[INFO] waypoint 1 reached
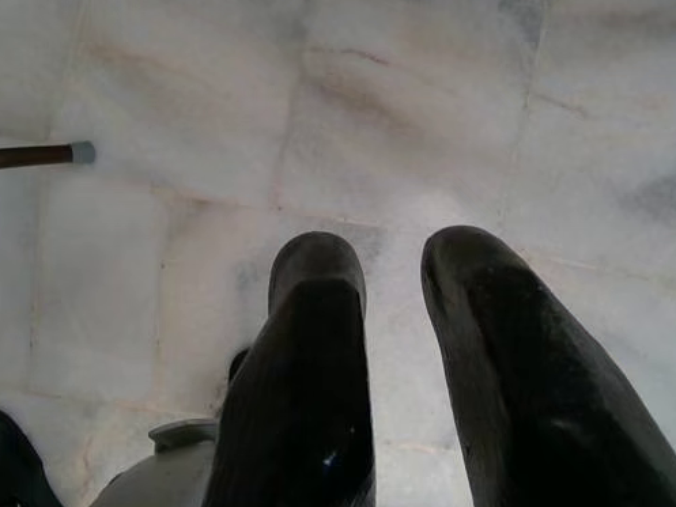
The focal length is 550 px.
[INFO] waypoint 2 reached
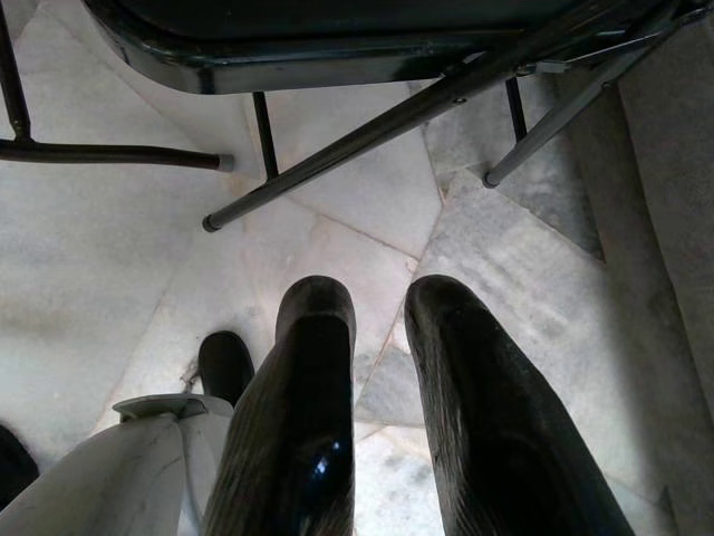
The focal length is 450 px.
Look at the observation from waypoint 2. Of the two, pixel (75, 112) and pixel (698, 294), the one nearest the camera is pixel (698, 294).
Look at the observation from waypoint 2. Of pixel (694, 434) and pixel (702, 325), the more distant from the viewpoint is pixel (694, 434).
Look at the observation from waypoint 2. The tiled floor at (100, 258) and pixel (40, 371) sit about 0.168 metres from each other.
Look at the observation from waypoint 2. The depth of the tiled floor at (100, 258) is 0.615 metres.
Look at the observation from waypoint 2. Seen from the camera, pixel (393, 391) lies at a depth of 0.658 metres.
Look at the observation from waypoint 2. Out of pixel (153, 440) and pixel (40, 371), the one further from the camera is pixel (40, 371).
